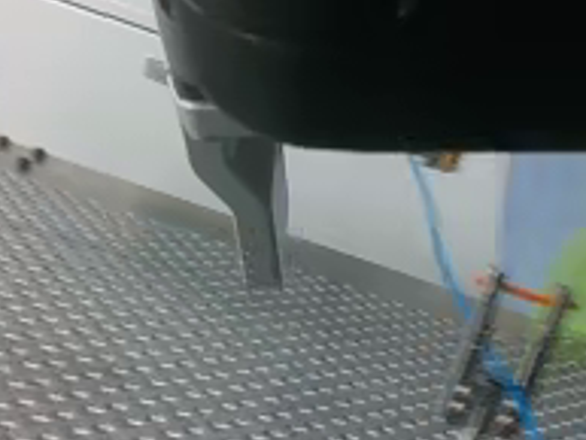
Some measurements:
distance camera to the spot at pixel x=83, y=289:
58 centimeters
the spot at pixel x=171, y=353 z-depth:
53 centimeters
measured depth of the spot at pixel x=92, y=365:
50 centimeters
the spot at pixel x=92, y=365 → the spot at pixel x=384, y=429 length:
17 centimeters
